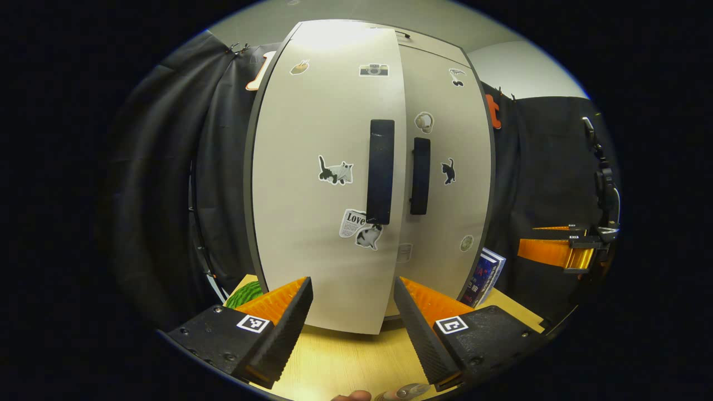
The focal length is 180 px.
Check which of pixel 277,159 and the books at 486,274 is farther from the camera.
the books at 486,274

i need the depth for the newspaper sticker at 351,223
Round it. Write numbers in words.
twenty-five centimetres

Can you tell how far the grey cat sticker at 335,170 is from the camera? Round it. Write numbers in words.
twenty-five centimetres

